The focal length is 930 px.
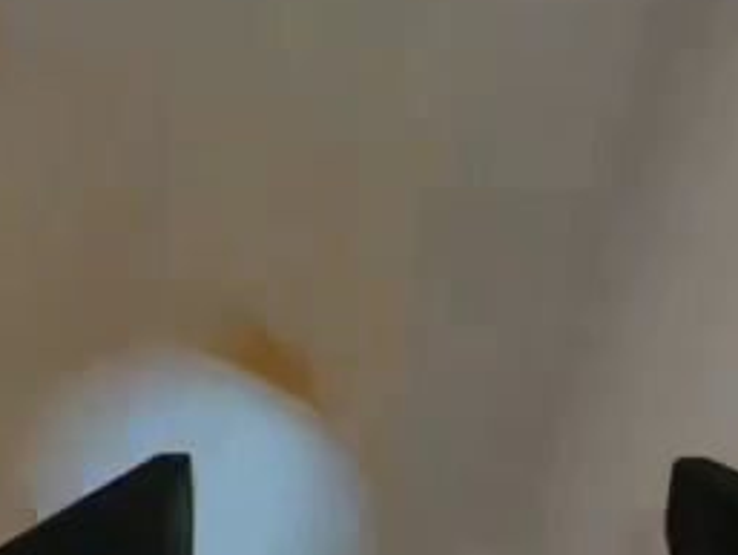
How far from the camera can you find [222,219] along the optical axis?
0.214 meters

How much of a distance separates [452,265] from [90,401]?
0.103m

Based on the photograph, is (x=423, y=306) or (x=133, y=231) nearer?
(x=133, y=231)

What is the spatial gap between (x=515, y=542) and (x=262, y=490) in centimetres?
8.8

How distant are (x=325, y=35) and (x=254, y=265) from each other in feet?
0.176

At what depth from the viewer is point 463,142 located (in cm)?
21.3

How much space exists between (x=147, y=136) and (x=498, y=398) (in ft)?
0.398

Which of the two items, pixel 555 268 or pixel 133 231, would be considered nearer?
pixel 133 231

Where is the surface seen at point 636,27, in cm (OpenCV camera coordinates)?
(7.1, -6.6, 25.3)

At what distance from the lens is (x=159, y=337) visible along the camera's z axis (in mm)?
217

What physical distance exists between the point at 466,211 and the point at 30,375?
0.397 ft

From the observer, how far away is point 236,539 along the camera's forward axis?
0.734 feet

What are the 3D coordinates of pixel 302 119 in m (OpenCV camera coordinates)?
(-0.015, -0.035, 0.211)

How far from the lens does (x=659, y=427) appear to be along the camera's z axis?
26.7cm

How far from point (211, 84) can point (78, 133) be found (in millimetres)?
32

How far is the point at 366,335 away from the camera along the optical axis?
21.8 cm

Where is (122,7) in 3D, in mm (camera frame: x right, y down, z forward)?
(-54, -58, 206)

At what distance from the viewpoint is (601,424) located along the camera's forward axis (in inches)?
10.49

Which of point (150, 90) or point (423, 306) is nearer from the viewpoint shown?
point (150, 90)

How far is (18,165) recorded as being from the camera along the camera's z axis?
21.0cm

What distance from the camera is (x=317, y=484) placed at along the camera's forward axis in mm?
222
